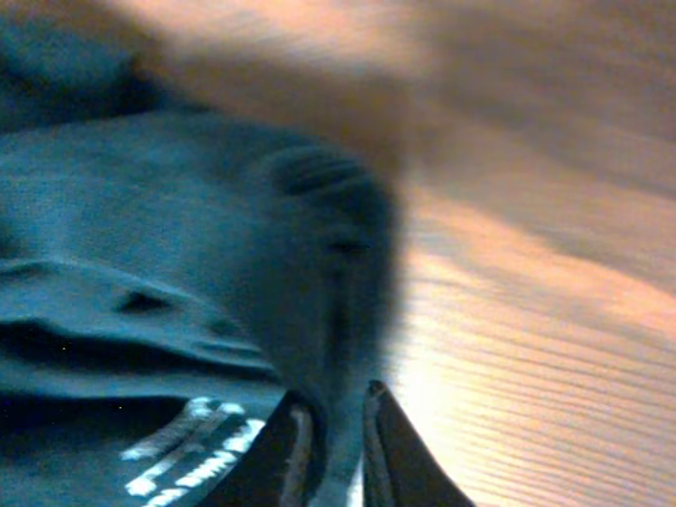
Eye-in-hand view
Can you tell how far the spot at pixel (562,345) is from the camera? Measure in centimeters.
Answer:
16.1 centimeters, roughly.
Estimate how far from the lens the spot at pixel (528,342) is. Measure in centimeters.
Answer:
The spot at pixel (528,342) sits about 16.1 centimeters away.
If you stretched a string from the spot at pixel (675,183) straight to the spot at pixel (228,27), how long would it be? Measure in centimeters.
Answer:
Just about 14.9 centimeters.
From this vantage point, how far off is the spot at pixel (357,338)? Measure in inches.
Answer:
Close to 6.1 inches.
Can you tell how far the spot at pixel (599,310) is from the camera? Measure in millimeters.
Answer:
I'd say 157 millimeters.
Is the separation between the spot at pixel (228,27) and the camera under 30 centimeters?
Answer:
Yes
